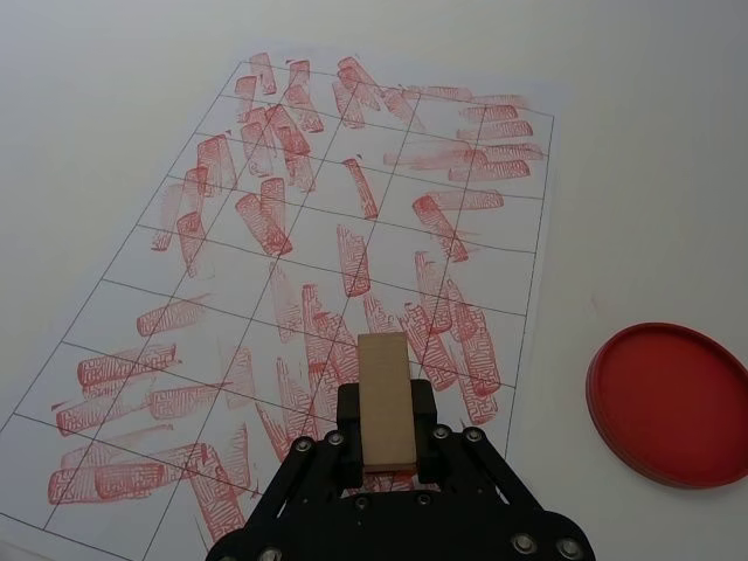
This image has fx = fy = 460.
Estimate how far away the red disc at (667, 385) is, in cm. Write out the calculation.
Physical size ≈ 6.4 cm
Edge pixels: (667, 324), (667, 483)
Size in the image = 483 - 324 = 159 px
Distance from the camera = focal length · physical size / size in the image = 460 · 6.4 / 159 = 18.5 cm
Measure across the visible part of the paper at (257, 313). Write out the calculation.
Physical size ≈ 19.8 cm
Edge pixels: (93, 288), (525, 356)
Size in the image = √((525 - 93)² + (356 - 288)²) = 437 px
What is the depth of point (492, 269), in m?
0.213
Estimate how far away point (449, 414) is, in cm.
18.3
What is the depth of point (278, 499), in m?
0.127
